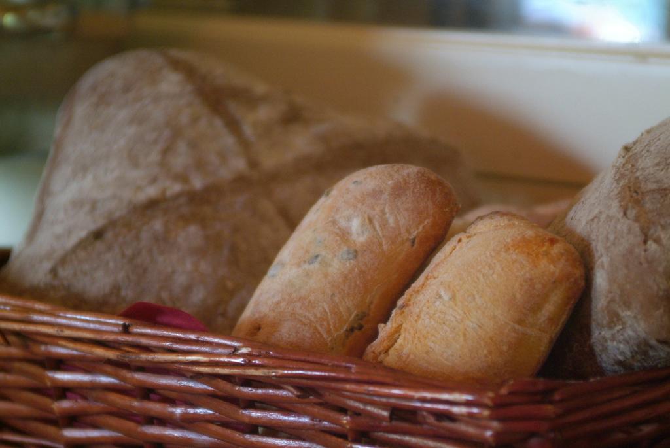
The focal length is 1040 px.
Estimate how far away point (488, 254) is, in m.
0.525
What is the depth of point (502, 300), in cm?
51.2
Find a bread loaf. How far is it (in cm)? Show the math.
Location: (350, 261)
Opposite edges: (267, 341), (434, 174)
Size in the image = sqrt((434 - 267)**2 + (341 - 174)**2) = 236 px
Physical size ~ 13.0 cm
Distance from the camera = focal length * physical size / size in the image = 1040 * 13.0 / 236 = 57.3 cm
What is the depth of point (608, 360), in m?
0.519
